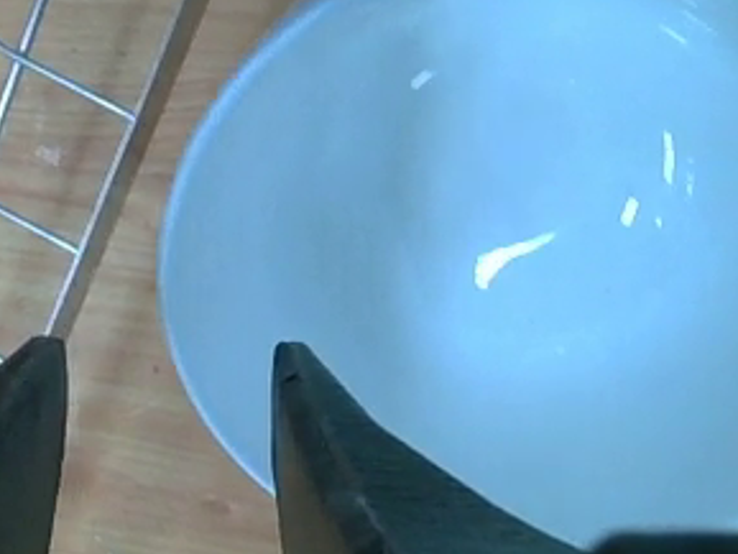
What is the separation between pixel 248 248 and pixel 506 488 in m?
0.07

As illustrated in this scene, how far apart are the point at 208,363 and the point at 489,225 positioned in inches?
2.55

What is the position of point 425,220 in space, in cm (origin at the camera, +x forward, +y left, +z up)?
(20.1, -1.0, 1.1)

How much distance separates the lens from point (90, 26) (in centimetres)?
27.9

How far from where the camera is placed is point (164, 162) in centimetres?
29.0

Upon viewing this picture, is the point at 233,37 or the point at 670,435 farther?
the point at 233,37

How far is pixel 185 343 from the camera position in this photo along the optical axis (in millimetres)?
166

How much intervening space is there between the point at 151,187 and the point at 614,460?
16.1 cm

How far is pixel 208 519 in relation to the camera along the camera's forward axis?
323 mm

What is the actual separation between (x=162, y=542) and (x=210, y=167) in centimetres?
20.7

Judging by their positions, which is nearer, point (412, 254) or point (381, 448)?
point (381, 448)

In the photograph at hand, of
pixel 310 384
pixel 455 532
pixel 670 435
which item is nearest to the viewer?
pixel 455 532

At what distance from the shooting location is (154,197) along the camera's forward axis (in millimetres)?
293

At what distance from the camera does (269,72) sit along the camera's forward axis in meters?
0.15

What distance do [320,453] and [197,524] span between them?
23.7cm

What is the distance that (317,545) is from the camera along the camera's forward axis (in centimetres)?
9.3

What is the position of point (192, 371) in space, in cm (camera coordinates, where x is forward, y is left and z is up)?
(16.8, 3.0, -1.6)

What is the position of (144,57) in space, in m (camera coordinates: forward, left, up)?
(0.281, 0.065, 0.064)

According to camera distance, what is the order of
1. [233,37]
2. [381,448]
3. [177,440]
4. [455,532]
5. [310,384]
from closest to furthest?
[455,532], [381,448], [310,384], [233,37], [177,440]

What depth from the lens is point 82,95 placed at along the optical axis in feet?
0.94

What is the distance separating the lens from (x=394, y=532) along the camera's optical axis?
8.1cm

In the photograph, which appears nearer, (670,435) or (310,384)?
(310,384)

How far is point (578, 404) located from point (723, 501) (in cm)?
2.9
